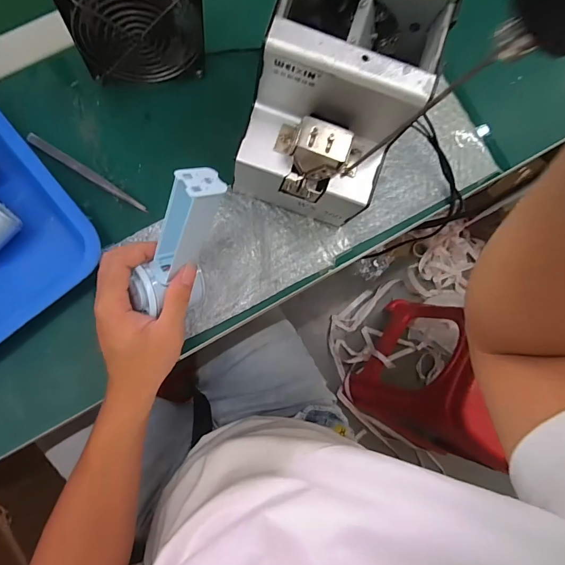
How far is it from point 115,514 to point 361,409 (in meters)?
0.904

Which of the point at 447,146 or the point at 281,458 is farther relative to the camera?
the point at 447,146

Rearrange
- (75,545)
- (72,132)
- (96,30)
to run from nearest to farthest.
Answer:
(75,545), (96,30), (72,132)

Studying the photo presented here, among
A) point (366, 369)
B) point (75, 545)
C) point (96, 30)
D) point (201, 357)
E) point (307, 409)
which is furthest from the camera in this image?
point (366, 369)

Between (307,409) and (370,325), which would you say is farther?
(370,325)

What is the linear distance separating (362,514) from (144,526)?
30.0 centimetres

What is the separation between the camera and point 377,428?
3.625 ft

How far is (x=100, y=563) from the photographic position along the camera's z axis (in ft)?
0.962

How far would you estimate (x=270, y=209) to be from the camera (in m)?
0.390

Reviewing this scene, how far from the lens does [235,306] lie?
370mm

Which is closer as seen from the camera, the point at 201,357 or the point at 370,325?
the point at 201,357

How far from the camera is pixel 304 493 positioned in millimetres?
294

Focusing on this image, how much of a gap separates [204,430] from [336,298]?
0.798 meters

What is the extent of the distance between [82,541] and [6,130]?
378 millimetres

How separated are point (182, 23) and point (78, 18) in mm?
93

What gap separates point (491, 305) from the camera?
0.847 feet

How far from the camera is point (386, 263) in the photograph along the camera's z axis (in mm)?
1175

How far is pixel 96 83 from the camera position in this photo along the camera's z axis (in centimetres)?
37.5

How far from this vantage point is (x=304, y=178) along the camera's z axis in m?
0.327

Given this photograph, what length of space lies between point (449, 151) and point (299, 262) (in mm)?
208

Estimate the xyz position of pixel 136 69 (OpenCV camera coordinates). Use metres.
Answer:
(-0.149, -0.214, 0.359)

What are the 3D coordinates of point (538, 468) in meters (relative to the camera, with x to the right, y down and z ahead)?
(0.152, 0.113, 0.236)

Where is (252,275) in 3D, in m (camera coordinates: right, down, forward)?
(-0.034, -0.007, 0.372)
